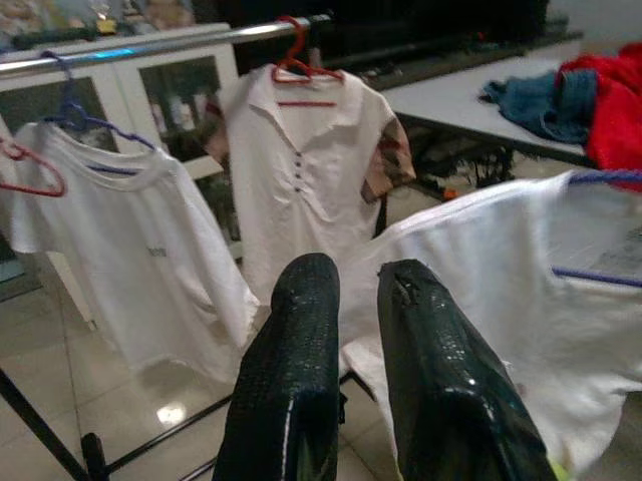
1. Which of point column 484, row 199 and point column 530, row 292 is at the greater distance from the camera? Answer in a sentence.
In this photo, of point column 484, row 199 and point column 530, row 292, the more distant one is point column 530, row 292.
2. How much distance separates the camera from point column 242, row 296? Use inches. Answer in a sentence.
In this image, the depth of point column 242, row 296 is roughly 27.1 inches.
3. Looking at this photo, what's the depth of point column 212, row 119? Use inches. Answer in a sentence.
Measured from the camera, point column 212, row 119 is 32.1 inches away.
4. Judging by depth only, is point column 620, row 180 nearer to the viewer than point column 90, row 239? Yes or no?
yes
